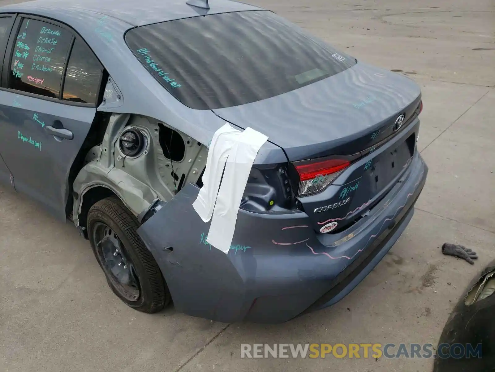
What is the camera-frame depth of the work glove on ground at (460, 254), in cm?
297.9
